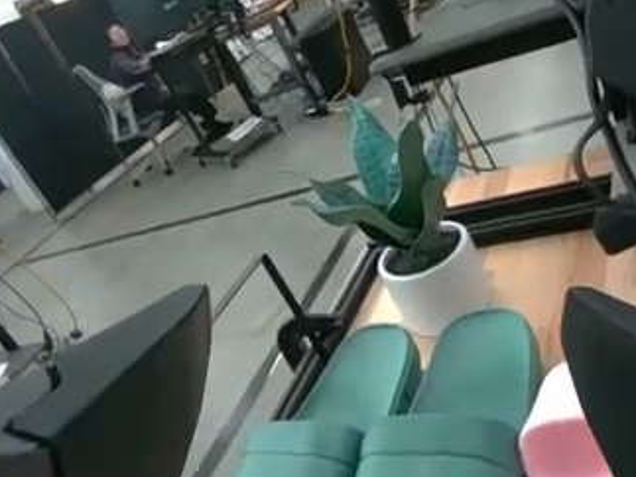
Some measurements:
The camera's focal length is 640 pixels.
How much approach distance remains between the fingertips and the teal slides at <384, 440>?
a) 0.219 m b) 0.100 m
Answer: a) 0.219 m
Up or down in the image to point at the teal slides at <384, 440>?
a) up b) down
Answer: b) down
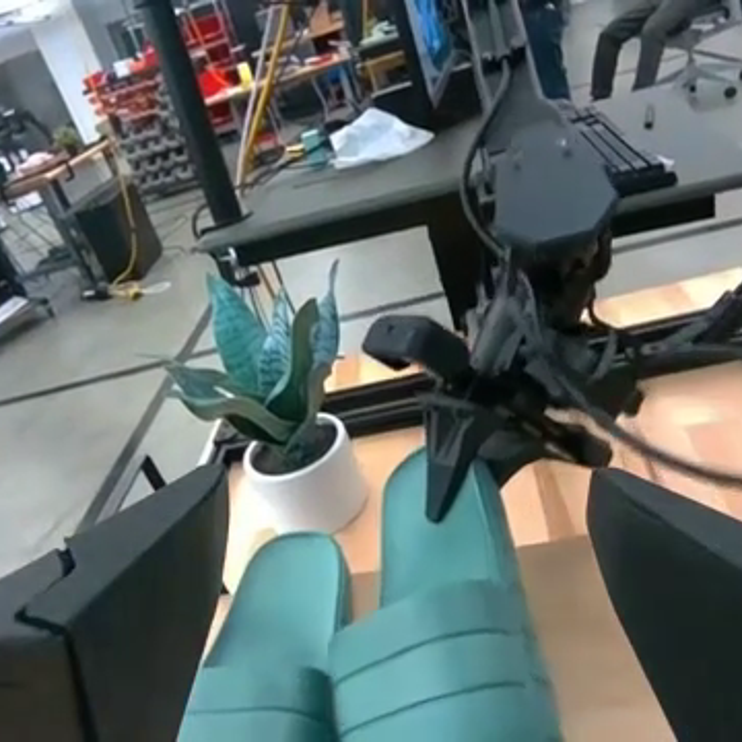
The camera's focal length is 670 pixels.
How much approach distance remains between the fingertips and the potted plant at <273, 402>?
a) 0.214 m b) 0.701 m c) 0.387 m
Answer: c) 0.387 m
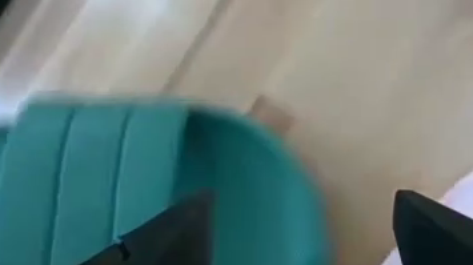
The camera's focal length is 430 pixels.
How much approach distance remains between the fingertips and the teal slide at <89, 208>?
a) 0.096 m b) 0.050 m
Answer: b) 0.050 m
